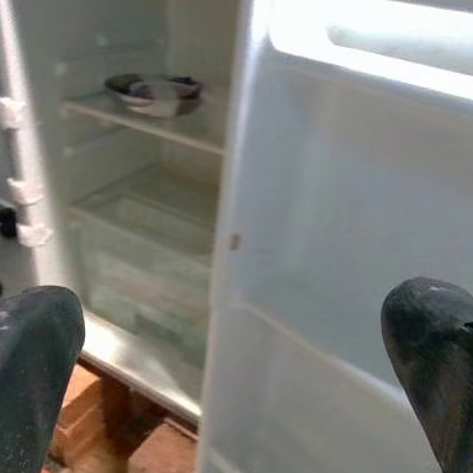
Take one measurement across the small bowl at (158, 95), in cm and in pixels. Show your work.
True span ≈ 13.6 cm
Endpoints: (109, 94), (199, 97)
Apparent span = √((199 - 109)² + (97 - 94)²) = 90 px
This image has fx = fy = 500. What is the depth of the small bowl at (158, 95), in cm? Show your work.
Depth = focal length · true span / apparent span = 500 · 13.6 / 90 = 75.6 cm
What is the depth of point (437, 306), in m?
0.087
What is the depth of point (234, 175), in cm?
38.2
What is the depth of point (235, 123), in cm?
36.0
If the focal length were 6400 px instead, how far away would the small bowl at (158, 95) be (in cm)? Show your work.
Depth = focal length · true span / apparent span = 6400 · 13.6 / 90 = 967.1 cm
